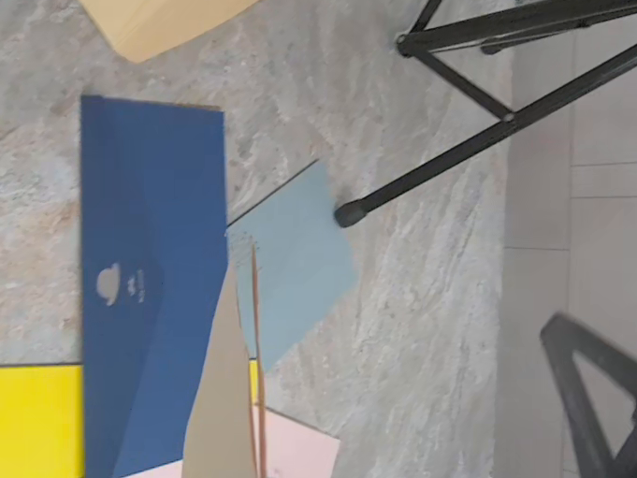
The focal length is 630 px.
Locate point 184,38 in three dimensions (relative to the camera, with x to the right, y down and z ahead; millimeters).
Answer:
(-94, -130, 417)

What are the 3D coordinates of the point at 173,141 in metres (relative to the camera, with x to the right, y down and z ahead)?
(-0.100, -0.062, 0.414)

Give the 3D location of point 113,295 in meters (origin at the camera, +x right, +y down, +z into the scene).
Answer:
(-0.127, 0.031, 0.383)

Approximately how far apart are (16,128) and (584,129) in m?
0.67

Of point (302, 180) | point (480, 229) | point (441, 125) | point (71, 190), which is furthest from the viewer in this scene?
point (480, 229)

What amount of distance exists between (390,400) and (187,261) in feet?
0.88

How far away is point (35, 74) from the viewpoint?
344mm

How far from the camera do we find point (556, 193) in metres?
0.80

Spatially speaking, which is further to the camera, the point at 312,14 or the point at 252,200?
the point at 312,14

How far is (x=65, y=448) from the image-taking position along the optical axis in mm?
373

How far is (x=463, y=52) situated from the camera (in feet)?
2.26

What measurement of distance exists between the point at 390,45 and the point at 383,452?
0.35 m

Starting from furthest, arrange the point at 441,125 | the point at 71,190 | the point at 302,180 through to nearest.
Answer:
the point at 441,125, the point at 302,180, the point at 71,190

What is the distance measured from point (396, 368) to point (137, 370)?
28.4 centimetres

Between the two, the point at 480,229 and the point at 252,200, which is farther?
the point at 480,229

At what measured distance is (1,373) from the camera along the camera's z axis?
0.34 m

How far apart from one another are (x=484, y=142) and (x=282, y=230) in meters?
0.17

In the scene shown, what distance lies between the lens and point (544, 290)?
31.49 inches

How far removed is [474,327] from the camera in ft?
2.34

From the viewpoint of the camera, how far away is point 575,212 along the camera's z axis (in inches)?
30.73

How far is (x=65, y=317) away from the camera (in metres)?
0.37

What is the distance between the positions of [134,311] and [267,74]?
0.646 ft
